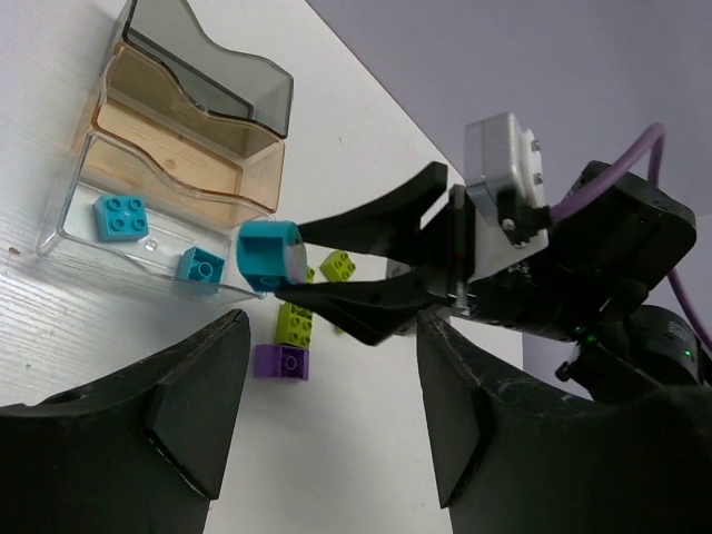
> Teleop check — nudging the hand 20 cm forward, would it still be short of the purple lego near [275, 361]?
nope
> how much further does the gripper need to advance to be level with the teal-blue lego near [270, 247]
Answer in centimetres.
10 cm
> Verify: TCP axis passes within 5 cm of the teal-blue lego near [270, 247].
nope
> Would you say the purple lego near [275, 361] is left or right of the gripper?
left
